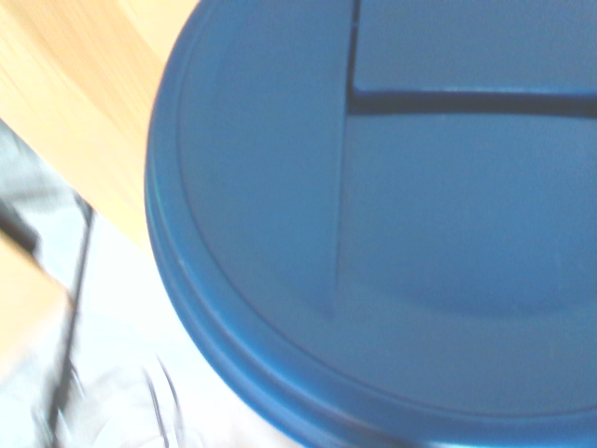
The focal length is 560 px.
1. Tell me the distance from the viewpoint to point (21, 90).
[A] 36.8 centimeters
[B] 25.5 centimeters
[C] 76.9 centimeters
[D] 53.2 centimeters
A
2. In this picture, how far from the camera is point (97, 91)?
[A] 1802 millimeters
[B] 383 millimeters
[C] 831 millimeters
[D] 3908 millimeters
B
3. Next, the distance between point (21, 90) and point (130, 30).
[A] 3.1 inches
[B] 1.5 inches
A
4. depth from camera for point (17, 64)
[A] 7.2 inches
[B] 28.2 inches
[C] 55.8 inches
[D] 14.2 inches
D
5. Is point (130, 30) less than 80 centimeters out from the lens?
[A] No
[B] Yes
B
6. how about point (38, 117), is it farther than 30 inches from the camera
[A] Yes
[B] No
B
